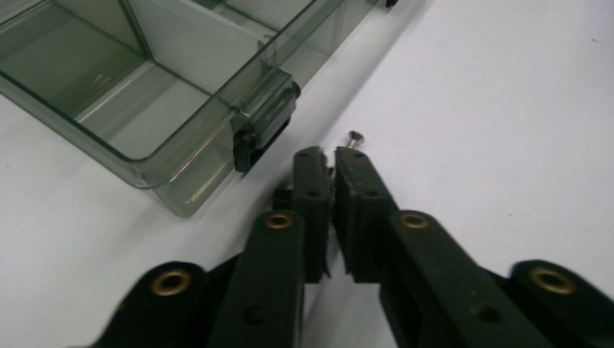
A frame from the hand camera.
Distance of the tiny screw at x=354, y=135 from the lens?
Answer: 125 millimetres
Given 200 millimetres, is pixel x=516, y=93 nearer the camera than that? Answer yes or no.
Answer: yes
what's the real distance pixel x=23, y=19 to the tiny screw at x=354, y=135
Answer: 156 millimetres
